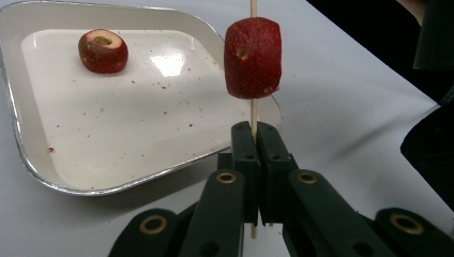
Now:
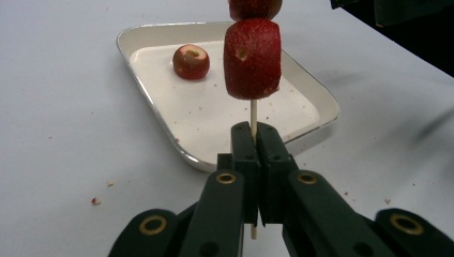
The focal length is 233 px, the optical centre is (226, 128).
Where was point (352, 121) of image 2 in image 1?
[299, 132]
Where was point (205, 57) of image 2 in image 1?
[119, 46]
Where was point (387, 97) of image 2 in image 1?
[344, 107]
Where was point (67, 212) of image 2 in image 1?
out of view
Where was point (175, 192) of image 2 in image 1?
[21, 225]
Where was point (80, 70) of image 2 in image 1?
out of view
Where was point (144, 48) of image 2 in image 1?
[48, 30]
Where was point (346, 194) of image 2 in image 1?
hidden
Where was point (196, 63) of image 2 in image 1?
[104, 53]
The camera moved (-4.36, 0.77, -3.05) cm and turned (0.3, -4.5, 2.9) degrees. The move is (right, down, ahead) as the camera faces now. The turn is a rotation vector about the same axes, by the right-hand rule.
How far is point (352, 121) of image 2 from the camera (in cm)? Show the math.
In image 1: (299, 132)
Lens distortion: small
With the camera's turn undone = (299, 132) rotated by (-0.3, 4.5, -2.9) degrees = (320, 129)
Shift in x = 320 - 352 = -32 px
Pixels from centre = 320 - 226 = 94 px
Depth = (focal length * move right - pixels from centre * move ahead) / shift = (233 * (-4.36) - 94 * (-3.05)) / (-32) = (-1015.88 - (-286.7)) / (-32) = -729.18 / (-32) = 22.8 cm
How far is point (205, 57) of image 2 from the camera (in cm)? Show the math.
In image 1: (119, 46)
Lens distortion: small
With the camera's turn undone = (119, 46) rotated by (-0.3, 4.5, -2.9) degrees = (137, 55)
Shift in x = 137 - 205 = -68 px
Pixels from centre = 137 - 226 = -89 px
Depth = (focal length * move right - pixels from centre * move ahead) / shift = (233 * (-4.36) - (-89) * (-3.05)) / (-68) = (-1015.88 - 271.45) / (-68) = -1287.33 / (-68) = 18.9 cm
